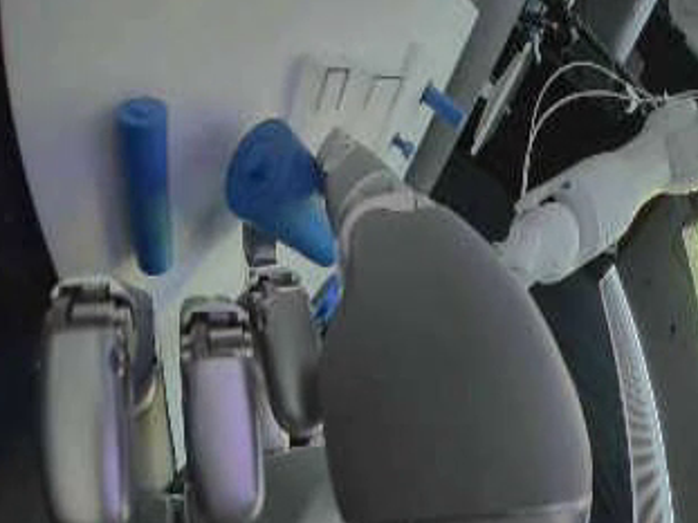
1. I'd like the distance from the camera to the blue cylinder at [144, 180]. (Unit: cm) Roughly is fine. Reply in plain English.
The distance between the lens and the blue cylinder at [144, 180] is 7 cm.
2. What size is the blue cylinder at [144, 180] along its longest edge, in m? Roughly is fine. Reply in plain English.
Measured along its longest side, the blue cylinder at [144, 180] is about 0.05 m.
